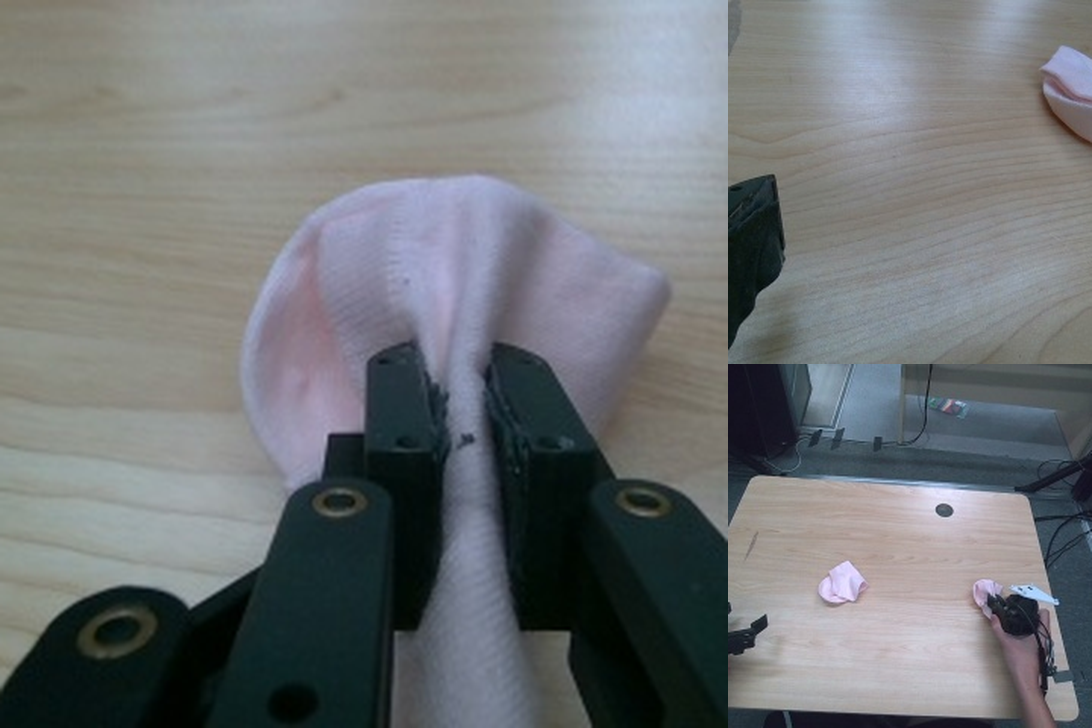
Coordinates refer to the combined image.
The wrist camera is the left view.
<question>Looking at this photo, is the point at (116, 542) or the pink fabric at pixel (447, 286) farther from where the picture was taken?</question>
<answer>the point at (116, 542)</answer>
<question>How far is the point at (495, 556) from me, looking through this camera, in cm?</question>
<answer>7.8 centimeters</answer>
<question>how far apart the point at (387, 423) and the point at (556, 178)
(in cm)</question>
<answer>11.1 centimeters</answer>
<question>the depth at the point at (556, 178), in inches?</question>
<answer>6.5 inches</answer>
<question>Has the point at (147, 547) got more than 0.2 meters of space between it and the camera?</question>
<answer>no</answer>
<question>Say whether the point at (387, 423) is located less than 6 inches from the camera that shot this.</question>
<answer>yes</answer>
